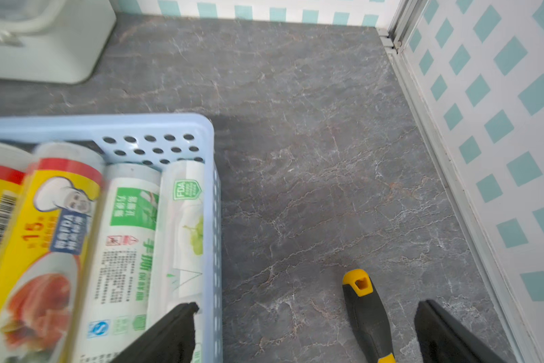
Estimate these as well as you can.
Query: State whether the screwdriver near (366,311) appears left or right of the gripper.
Result: Right.
Query: State whether the basket near (154,140) appears left or right of the gripper.
Result: Left.
Query: Could you estimate how far the screwdriver near (366,311) is from the camera? A rough figure will do.
Result: 19 cm.
Query: The basket near (154,140) — how far ahead of the fingertips along the approach axis? A rough figure will do.
Result: 13 cm.
